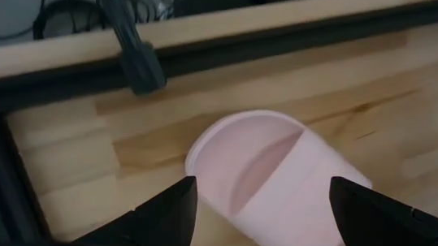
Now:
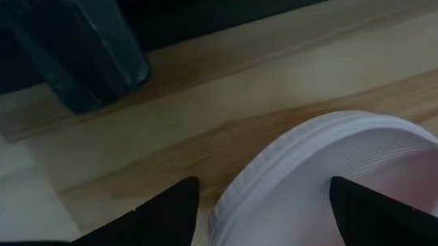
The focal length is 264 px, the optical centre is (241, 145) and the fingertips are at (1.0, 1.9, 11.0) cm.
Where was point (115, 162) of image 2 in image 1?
[143, 130]
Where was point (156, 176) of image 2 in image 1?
[162, 139]
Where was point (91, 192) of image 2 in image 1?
[129, 144]
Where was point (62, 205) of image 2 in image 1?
[114, 150]
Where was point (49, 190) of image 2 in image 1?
[109, 141]
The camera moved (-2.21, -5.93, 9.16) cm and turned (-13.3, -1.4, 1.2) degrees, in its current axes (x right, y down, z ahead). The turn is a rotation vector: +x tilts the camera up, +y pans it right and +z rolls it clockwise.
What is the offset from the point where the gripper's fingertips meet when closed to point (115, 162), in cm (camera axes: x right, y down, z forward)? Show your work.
In image 1: (143, 130)
Lens distortion: small
With the camera's turn undone = (143, 130) rotated by (13.3, 1.4, -1.2) degrees = (146, 69)
Parallax in y = 69 - 162 = -93 px
Pixels from centre = 69 - 145 = -76 px
Depth = (focal length * move down - pixels from centre * move ahead) / parallax = (264 * (-5.93) - (-76) * 9.16) / (-93) = (-1565.52 - (-696.16)) / (-93) = -869.36 / (-93) = 9.3 cm
Right of the camera = (x - centre x) * depth / focal length = (115 - 241) * 9.3 / 264 = -4.4 cm
Down from the camera = (y - centre y) * depth / focal length = (162 - 145) * 9.3 / 264 = 0.6 cm
From the fingertips = (right, down, depth) - fingertips = (-4.4, 0.6, 9.3) - (1.0, 1.9, 11.0) = (-5.4, -1.3, -1.7) cm
Is that point where the fingertips would close? no
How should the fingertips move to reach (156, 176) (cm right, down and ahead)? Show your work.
In image 1: (162, 139)
Lens distortion: small
With the camera's turn undone = (162, 139) rotated by (13.3, 1.4, -1.2) degrees = (166, 78)
Parallax in y = 78 - 176 = -98 px
Pixels from centre = 78 - 145 = -67 px
Depth = (focal length * move down - pixels from centre * move ahead) / parallax = (264 * (-5.93) - (-67) * 9.16) / (-98) = (-1565.52 - (-613.72)) / (-98) = -951.8 / (-98) = 9.7 cm
Right of the camera = (x - centre x) * depth / focal length = (156 - 241) * 9.7 / 264 = -3.1 cm
Down from the camera = (y - centre y) * depth / focal length = (176 - 145) * 9.7 / 264 = 1.1 cm
From the fingertips = (right, down, depth) - fingertips = (-3.1, 1.1, 9.7) - (1.0, 1.9, 11.0) = (-4.1, -0.8, -1.3) cm
Is that point where the fingertips would close? maybe
